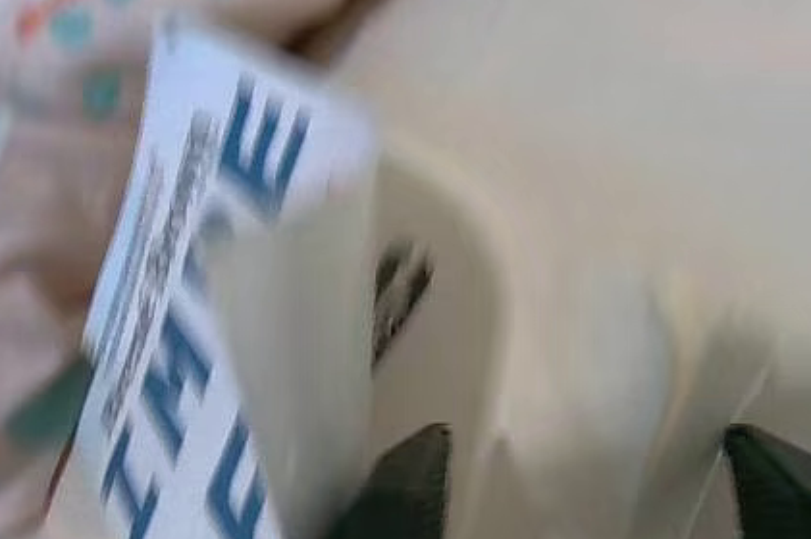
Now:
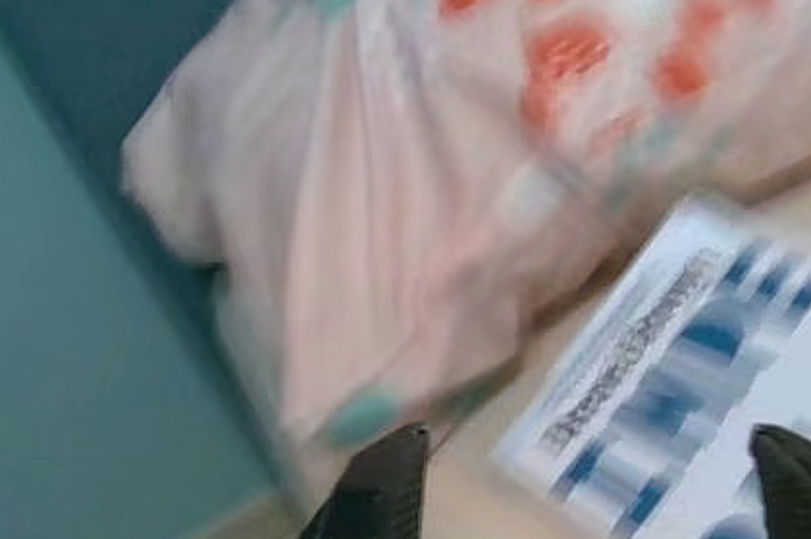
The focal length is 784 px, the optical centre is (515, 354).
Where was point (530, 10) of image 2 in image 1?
out of view
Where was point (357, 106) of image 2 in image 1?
out of view
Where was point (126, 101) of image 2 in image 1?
out of view
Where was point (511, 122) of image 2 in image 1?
out of view
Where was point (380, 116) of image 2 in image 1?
out of view
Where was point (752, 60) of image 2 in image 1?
out of view
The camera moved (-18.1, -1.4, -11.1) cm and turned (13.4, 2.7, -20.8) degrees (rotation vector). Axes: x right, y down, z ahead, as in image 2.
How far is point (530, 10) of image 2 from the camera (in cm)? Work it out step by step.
Match in image 1: out of view, so can't triangulate
Depth ≈ 35.5 cm
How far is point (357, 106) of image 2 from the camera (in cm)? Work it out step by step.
Match in image 1: out of view, so can't triangulate
Depth ≈ 33.3 cm
